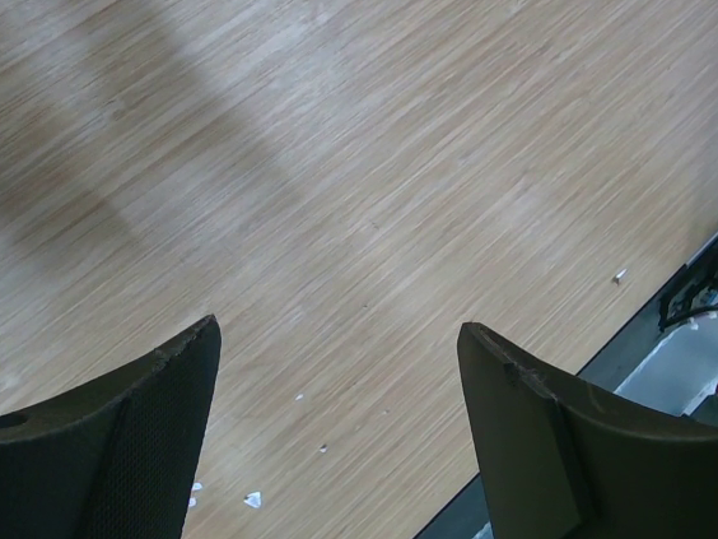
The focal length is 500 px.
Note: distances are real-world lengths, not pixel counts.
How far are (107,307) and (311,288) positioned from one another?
0.085m

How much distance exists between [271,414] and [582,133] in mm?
238

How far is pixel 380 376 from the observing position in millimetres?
291

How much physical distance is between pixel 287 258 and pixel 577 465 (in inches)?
5.95

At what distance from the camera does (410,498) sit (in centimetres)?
40.0

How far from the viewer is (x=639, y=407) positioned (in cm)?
8.3

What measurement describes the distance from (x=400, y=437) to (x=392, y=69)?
9.55 inches

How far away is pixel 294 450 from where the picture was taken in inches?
10.89

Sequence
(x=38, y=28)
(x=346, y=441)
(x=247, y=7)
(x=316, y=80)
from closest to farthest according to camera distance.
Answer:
1. (x=38, y=28)
2. (x=247, y=7)
3. (x=316, y=80)
4. (x=346, y=441)

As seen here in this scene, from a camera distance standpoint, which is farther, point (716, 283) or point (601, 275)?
point (716, 283)

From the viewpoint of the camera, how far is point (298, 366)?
246 millimetres

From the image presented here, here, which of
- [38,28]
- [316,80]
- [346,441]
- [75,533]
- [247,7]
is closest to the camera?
[75,533]

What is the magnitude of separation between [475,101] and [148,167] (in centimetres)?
14.7

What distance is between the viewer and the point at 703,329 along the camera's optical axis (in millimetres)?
689

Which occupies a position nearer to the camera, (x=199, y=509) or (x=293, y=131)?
(x=293, y=131)

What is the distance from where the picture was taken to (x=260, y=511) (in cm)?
28.7

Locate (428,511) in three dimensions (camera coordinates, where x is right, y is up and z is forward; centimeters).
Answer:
(6.0, -21.1, 43.5)

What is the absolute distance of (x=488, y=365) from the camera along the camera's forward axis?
0.119 m

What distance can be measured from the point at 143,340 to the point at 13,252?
5.6 centimetres

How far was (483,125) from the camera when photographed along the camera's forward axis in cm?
24.1

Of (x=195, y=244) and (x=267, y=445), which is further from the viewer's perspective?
(x=267, y=445)

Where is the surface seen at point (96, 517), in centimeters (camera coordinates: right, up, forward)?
(-3.9, -3.7, 7.3)

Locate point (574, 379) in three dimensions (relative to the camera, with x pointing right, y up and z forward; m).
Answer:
(0.043, -0.022, 0.099)
